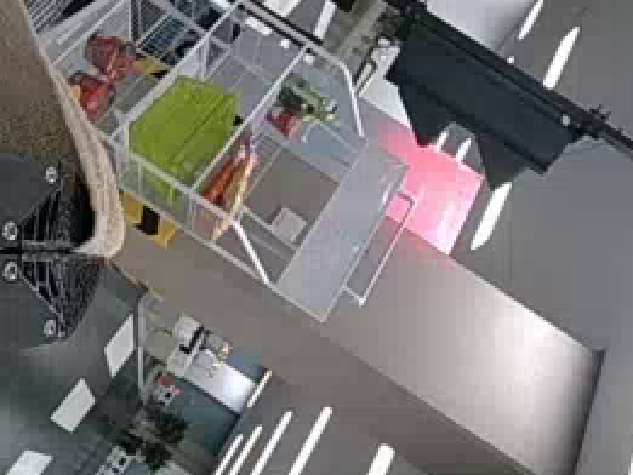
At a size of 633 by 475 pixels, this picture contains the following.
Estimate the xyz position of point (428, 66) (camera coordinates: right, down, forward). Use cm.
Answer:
(40.7, -63.3, 199.2)

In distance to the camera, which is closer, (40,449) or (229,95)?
(229,95)

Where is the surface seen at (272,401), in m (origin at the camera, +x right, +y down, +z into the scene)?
(-0.913, 3.348, 10.653)

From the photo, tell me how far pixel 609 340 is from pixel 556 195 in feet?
6.50

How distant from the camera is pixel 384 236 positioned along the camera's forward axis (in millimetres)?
2329

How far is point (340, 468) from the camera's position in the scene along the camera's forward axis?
4.77m

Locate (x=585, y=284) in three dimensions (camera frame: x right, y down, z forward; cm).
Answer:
(149.3, 26.6, 303.2)

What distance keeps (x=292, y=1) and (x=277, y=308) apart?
3534mm

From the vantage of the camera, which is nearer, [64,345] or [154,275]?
[154,275]

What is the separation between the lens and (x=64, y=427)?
21.092 feet

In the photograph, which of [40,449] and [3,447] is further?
[40,449]

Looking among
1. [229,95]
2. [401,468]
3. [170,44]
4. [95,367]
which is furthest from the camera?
[95,367]

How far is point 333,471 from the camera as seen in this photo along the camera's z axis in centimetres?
489.4

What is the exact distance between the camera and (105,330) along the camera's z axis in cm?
555.8

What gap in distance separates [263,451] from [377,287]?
7.02 meters

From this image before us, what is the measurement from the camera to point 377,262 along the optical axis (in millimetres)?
2239

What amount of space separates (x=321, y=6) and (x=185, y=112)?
15.924 ft

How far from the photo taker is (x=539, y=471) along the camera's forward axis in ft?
7.04

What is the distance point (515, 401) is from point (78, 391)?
17.911ft

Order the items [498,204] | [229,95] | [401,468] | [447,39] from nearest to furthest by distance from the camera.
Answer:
[229,95] < [447,39] < [401,468] < [498,204]

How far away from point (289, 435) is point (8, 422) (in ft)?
13.44

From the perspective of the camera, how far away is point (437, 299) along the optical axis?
2.33 metres

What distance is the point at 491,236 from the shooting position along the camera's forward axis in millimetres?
5050
